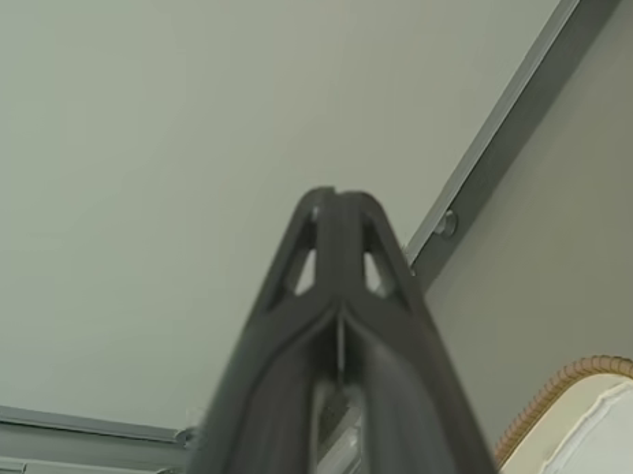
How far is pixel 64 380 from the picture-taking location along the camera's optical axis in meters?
0.853

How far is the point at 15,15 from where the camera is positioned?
1.862 ft

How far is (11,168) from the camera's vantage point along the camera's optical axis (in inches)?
25.96

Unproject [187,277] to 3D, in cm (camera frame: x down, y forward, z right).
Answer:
(4.6, 78.6, -14.8)

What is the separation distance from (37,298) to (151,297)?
0.125 meters

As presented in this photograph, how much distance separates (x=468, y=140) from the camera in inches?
28.93

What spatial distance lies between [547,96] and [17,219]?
0.601 meters

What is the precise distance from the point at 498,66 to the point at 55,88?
1.457ft

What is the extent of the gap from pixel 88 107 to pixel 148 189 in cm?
11.1

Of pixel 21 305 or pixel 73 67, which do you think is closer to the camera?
pixel 73 67

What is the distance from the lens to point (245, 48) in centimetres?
62.5

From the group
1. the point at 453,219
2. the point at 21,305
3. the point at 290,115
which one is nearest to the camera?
the point at 290,115

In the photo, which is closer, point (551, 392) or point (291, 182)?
point (551, 392)

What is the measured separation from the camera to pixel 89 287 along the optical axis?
0.770 meters

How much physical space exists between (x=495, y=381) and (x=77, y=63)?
1.775 ft

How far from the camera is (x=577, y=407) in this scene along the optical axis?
478 millimetres

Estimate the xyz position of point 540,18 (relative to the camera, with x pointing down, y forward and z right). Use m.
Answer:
(-0.222, 0.656, 0.229)

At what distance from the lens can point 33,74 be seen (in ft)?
1.981

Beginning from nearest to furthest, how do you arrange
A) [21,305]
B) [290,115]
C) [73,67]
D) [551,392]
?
1. [551,392]
2. [73,67]
3. [290,115]
4. [21,305]

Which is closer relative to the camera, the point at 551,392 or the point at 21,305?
the point at 551,392

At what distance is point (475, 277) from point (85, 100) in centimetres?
48.6

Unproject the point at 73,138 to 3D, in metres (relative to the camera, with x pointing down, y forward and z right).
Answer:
(-0.097, 0.653, -0.240)

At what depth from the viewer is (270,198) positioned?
73.8 centimetres
